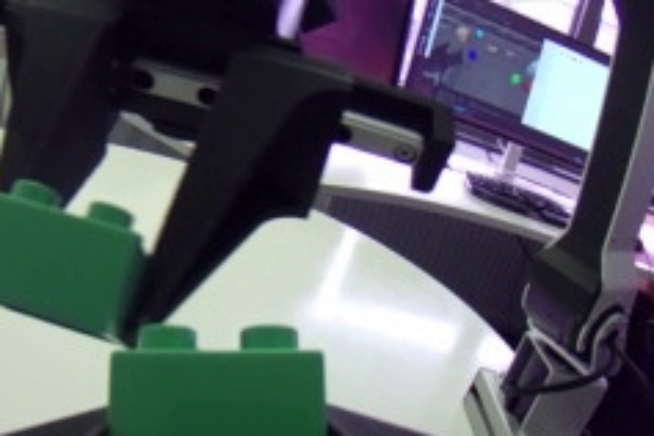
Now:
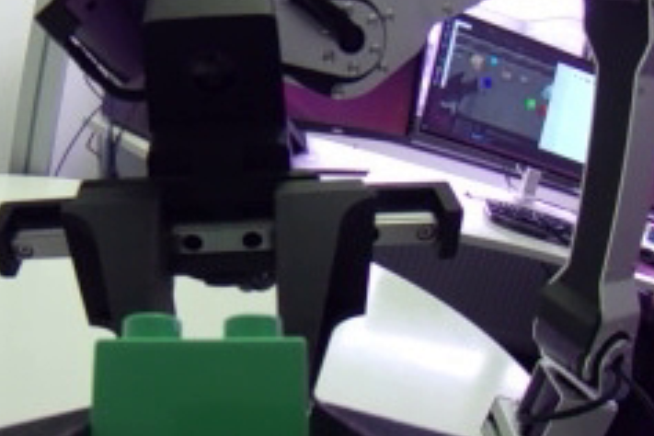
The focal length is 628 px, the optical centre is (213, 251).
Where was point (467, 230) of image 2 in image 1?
[447, 201]
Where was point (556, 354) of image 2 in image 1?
[546, 325]
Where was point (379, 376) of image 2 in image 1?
[356, 348]
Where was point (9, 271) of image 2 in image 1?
moved
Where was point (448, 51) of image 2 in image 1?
[434, 21]
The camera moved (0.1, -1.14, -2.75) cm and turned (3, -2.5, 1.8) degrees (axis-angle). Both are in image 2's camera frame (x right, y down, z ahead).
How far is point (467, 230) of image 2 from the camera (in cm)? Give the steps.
Match in image 1: (447, 201)
Lens distortion: too large to triangulate
Estimated depth ≈ 130.9 cm
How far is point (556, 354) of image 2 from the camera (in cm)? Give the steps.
Match in image 1: (546, 325)
Lens distortion: too large to triangulate
Estimated depth ≈ 44.7 cm
